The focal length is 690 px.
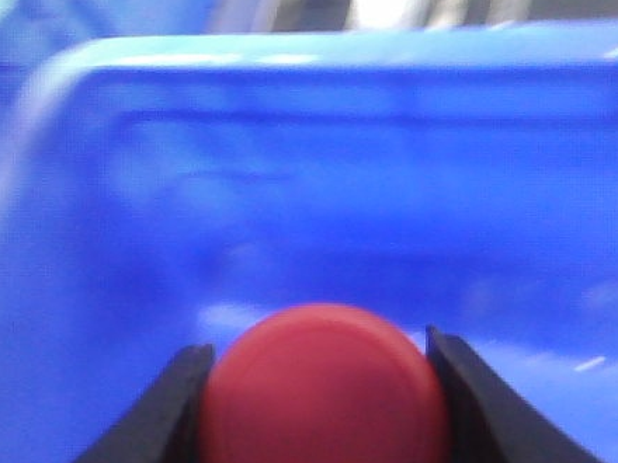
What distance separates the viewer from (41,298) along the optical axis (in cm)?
26.0

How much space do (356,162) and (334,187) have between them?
0.086ft

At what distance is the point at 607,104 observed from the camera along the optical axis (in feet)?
0.68

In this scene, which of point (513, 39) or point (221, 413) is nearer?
point (221, 413)

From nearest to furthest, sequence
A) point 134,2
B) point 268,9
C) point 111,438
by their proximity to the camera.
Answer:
point 111,438, point 134,2, point 268,9

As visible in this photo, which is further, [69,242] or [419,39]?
[69,242]

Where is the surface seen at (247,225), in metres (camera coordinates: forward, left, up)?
(0.354, 0.031, 0.003)

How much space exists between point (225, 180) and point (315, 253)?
0.07 m

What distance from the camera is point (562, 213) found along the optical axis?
0.892 ft

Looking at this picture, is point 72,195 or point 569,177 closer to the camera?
point 569,177

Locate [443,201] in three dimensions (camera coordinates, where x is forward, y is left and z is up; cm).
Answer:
(28.6, -5.6, 1.3)

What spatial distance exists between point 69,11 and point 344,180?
17.1cm

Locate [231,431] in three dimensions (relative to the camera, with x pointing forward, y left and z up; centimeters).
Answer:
(9.7, 1.1, -2.8)

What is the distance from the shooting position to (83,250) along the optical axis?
0.28 metres

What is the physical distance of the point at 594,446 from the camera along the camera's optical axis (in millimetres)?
291

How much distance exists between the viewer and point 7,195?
243mm

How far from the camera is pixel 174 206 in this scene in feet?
1.08

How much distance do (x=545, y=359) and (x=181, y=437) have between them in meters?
0.25

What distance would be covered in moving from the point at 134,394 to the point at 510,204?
187 mm

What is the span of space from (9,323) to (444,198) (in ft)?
0.56

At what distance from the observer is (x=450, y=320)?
33.0cm

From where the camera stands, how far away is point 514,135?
0.23 metres

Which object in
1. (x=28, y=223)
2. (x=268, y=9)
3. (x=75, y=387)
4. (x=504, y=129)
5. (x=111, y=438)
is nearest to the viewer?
(x=111, y=438)
